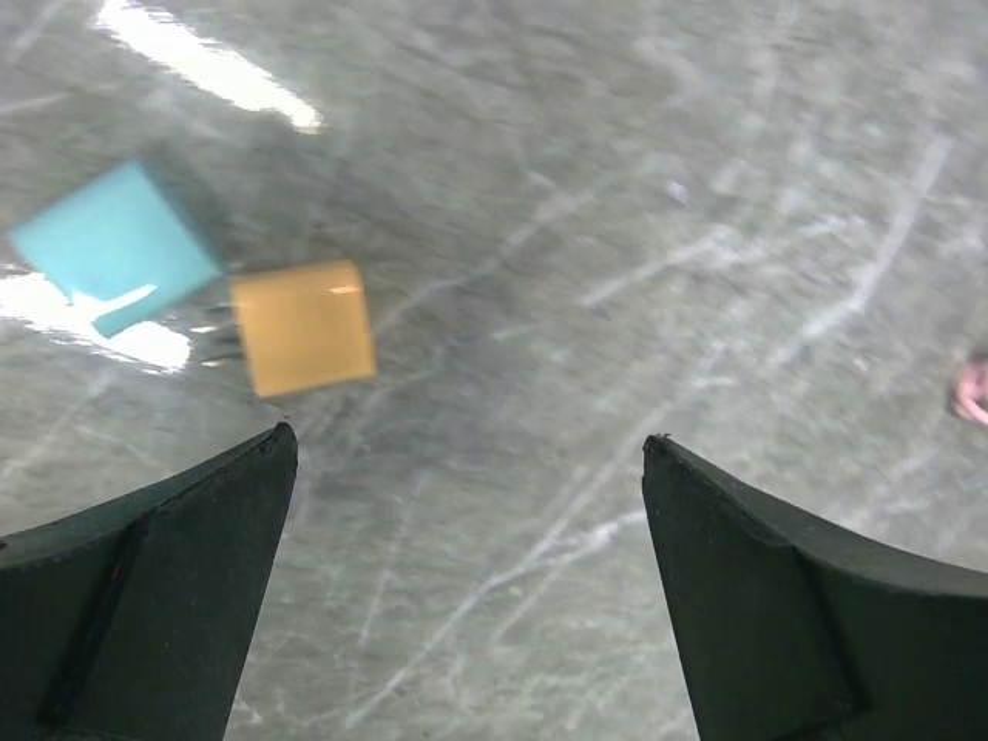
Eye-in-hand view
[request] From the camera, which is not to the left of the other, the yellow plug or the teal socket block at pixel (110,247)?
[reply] the yellow plug
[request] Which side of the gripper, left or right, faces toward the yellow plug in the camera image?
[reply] left
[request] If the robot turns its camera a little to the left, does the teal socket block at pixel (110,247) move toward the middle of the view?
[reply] yes
